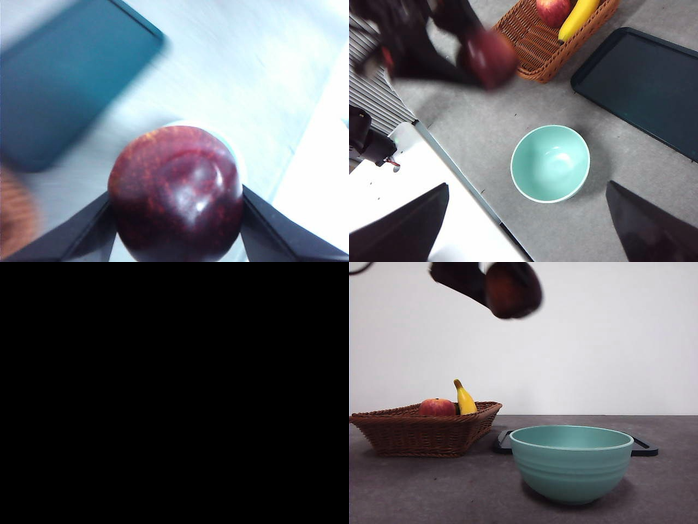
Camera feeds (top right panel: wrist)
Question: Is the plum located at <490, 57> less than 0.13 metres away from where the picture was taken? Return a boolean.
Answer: False

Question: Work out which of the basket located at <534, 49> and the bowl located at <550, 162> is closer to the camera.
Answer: The bowl.

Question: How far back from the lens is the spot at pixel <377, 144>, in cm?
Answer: 51.8 centimetres.

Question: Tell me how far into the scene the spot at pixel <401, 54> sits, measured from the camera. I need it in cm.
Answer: 21.5 centimetres.

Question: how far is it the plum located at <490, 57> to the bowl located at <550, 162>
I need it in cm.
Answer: 22.4 centimetres.

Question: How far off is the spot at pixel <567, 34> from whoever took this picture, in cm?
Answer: 46.5 centimetres.

